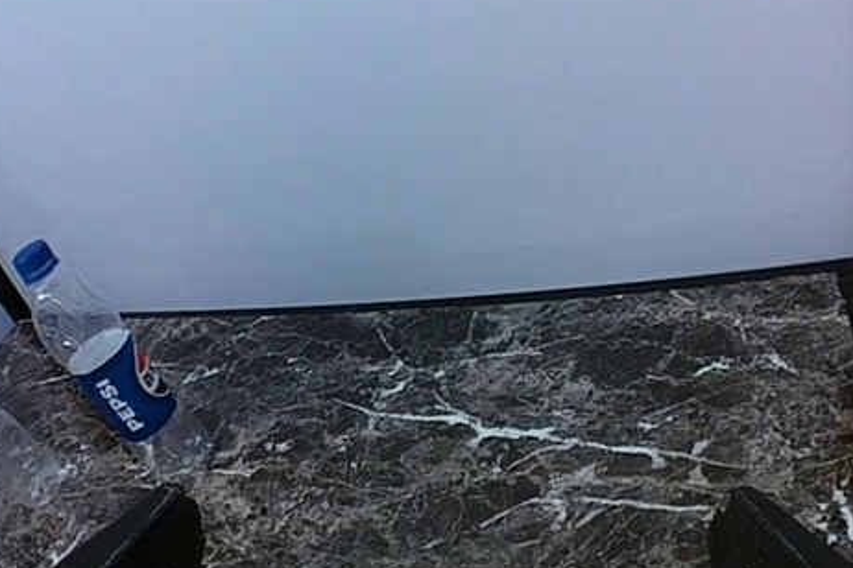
From the camera's view, is it false that the dark blue cap located at (34, 262) is to the right of the gripper?
A: no
B: yes
Answer: B
If someone accidentally deleted half the image and the blue-labelled bottle located at (82, 329) vanished, which half went, left or right?
A: right
B: left
Answer: B
Suppose the gripper grabbed at its current spot and missed the dark blue cap located at (34, 262); from the camera's view, was the miss to the left or right of the dark blue cap located at (34, 262)?
A: right
B: left
Answer: A
